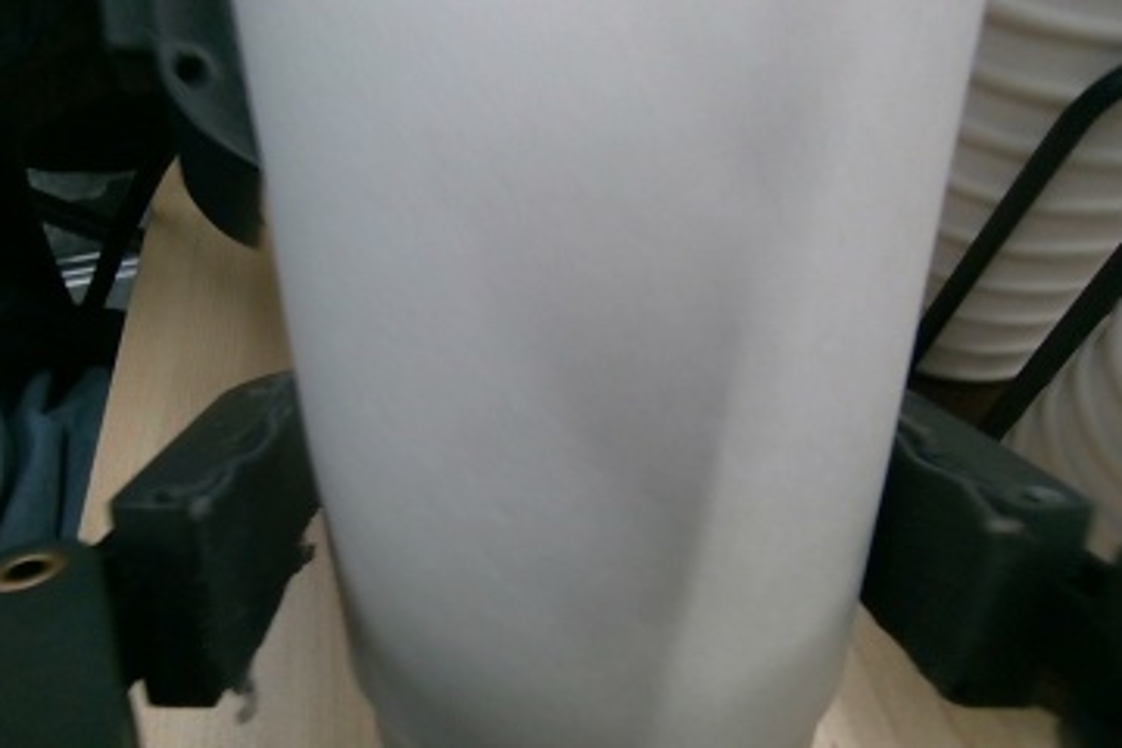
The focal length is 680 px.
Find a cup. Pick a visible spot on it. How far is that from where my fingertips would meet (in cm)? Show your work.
Where the fingertips would meet: pixel (557, 412), depth ≈ 11.2 cm
Cup: pixel (593, 359), depth ≈ 5.4 cm
Forward = object depth - fingertip depth = 5.4 - 11.2 = -5.8 cm
Right of the fingertips ≈ -0.2 cm
Down from the fingertips ≈ -0.8 cm
Distance = √(forward² + right² + down²) = √((-5.8)² + (-0.2)² + (-0.8)²) = 5.9 cm
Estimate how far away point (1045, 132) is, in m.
0.157
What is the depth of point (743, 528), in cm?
6.0
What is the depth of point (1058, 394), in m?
0.165
